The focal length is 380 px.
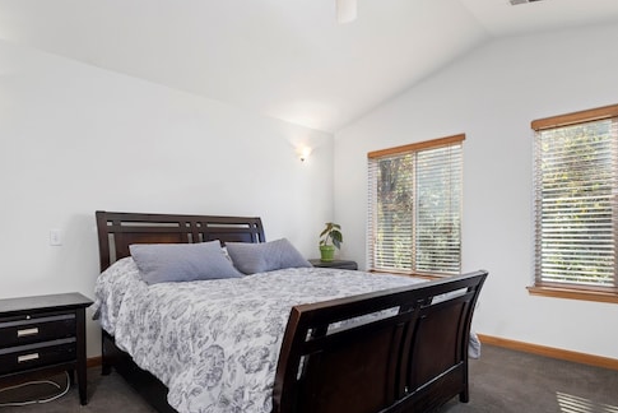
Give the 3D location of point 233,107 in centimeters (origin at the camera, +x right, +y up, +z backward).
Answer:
(-82, 106, -417)

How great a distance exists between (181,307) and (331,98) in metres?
3.13

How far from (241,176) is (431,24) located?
2367 millimetres

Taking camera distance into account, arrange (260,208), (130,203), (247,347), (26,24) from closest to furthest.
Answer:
1. (247,347)
2. (26,24)
3. (130,203)
4. (260,208)

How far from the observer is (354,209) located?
16.5 feet

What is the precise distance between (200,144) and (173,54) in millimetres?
902

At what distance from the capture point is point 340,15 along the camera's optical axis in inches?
95.5

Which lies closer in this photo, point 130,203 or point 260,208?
point 130,203

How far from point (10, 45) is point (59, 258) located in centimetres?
159

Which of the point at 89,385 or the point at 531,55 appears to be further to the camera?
the point at 531,55

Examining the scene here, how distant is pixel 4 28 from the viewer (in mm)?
2689

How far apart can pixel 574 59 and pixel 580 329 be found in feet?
7.71

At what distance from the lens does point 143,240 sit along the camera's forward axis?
3286 millimetres

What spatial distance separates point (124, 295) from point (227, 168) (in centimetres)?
185

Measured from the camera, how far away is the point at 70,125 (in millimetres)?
3043

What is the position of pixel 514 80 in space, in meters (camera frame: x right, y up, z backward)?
(1.98, 1.20, -3.70)

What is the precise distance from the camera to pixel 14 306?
230 centimetres

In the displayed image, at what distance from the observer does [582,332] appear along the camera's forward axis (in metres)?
3.18

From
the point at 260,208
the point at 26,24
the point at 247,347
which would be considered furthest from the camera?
the point at 260,208

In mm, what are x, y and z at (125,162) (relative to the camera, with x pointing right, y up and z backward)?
(-1603, 377, -3328)

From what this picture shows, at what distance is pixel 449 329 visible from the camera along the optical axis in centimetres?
219

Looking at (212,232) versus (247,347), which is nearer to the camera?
(247,347)

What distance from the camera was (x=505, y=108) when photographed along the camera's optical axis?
3739mm
